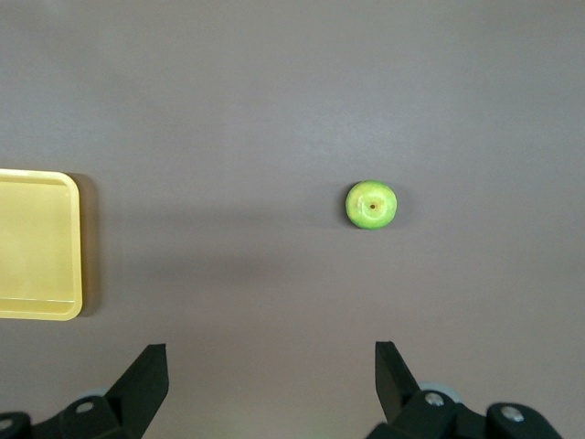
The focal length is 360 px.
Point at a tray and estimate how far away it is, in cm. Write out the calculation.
Pixel: (37, 244)
Endpoints: (41, 171), (41, 318)
Size in the image = 318 - 171 = 147 px
Actual size ≈ 26.0 cm
Distance = focal length * actual size / size in the image = 360 * 26.0 / 147 = 63.7 cm
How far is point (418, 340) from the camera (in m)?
0.662
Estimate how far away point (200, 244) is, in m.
0.634
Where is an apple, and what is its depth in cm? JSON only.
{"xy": [371, 205], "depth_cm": 56.5}
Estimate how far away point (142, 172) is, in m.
0.615
